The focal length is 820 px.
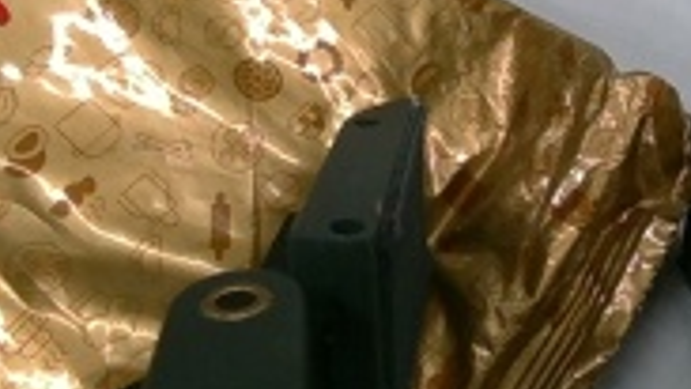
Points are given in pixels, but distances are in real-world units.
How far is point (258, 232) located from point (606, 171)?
0.038m

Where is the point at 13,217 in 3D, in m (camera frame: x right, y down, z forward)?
(-0.039, 0.002, 0.106)

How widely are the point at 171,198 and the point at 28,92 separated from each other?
2.5cm

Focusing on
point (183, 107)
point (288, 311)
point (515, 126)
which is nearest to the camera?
point (288, 311)

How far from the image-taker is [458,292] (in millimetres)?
86

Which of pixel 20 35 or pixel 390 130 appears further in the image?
pixel 20 35

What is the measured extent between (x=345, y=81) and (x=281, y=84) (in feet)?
0.034

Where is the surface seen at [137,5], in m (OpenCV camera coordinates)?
(-0.027, -0.025, 0.113)

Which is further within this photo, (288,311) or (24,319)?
(24,319)

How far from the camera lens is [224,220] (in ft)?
0.309

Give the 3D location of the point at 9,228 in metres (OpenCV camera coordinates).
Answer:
(-0.039, 0.004, 0.106)

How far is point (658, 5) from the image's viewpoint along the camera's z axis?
4.78 inches

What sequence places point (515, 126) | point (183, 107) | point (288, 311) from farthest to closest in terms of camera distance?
point (183, 107)
point (515, 126)
point (288, 311)

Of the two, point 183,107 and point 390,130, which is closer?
point 390,130

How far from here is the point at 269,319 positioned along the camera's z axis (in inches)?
2.60

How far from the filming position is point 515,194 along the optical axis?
8.7cm

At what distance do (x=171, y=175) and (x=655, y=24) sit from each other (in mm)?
74

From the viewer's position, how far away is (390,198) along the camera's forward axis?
74 mm

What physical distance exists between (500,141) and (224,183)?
33 millimetres

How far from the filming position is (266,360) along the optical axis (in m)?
0.062

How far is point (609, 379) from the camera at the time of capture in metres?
0.100

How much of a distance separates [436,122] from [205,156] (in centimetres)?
3.1

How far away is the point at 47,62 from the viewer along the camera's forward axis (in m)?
0.113
